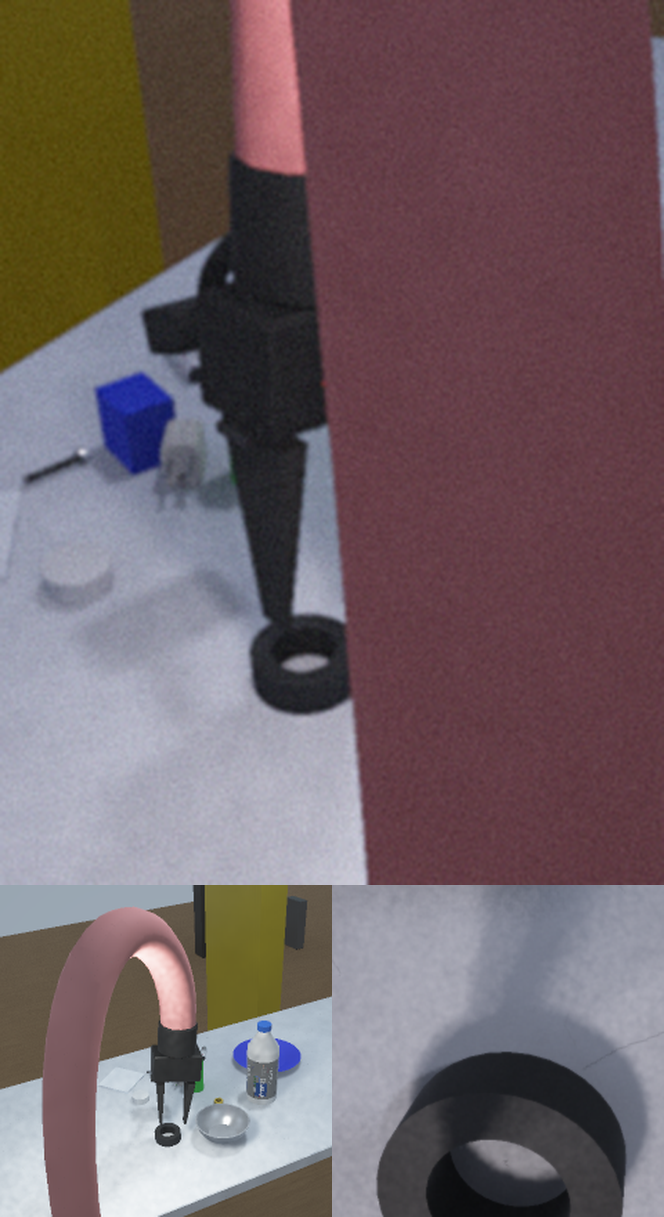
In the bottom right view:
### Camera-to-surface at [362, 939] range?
15.4 cm

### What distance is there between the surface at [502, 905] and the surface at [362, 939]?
3.3 cm

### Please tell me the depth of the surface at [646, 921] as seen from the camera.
13.9 cm

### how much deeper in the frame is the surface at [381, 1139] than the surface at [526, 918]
3.3 cm

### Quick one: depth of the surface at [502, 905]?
14.4 cm

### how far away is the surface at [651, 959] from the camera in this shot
14.2 cm

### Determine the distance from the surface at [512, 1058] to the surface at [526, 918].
3.2 cm

